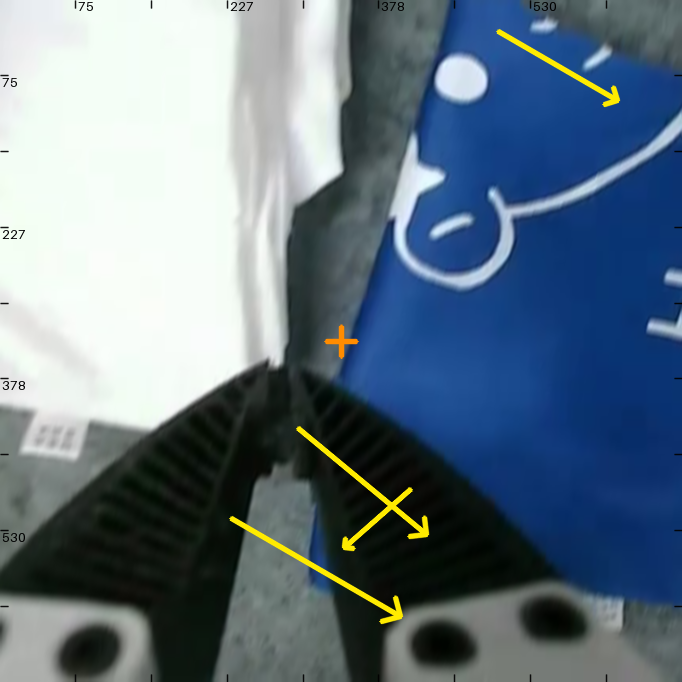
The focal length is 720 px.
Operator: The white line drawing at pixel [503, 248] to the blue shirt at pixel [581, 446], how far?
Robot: 6.0cm.
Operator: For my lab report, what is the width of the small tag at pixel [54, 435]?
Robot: 1.7cm.
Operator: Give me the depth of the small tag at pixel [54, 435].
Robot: 20.4cm.
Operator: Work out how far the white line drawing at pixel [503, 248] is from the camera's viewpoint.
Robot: 17.4cm.
